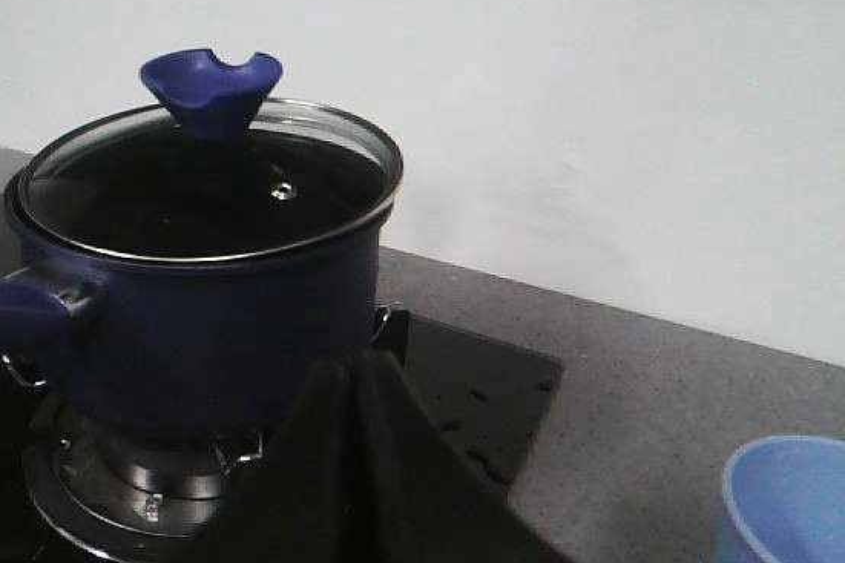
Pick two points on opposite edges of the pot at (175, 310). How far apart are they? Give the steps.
True span ~ 15.9 cm
Opposite edges: (49, 145), (268, 424)
Span in pixels = sqrt((268 - 49)**2 + (424 - 145)**2) = 355 px
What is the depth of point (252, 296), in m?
0.280
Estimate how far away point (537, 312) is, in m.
0.551
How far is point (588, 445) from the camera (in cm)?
42.1
